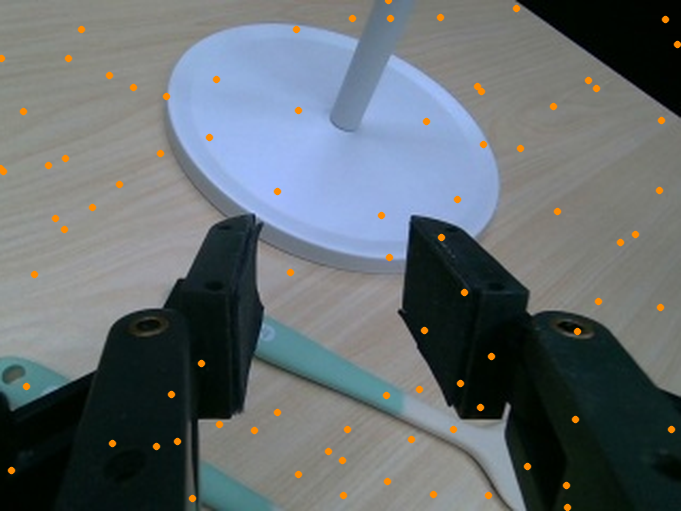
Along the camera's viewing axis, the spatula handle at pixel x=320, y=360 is 18.9 centimeters out.
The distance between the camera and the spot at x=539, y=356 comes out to 7.2 centimeters.
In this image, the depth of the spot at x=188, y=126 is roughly 23.6 centimeters.
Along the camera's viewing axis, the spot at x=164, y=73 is 27.4 centimeters out.
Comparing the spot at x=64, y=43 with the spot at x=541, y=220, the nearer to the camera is the spot at x=64, y=43.
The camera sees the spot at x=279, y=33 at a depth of 32.1 centimeters.
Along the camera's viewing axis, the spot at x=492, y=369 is 8.5 centimeters out.
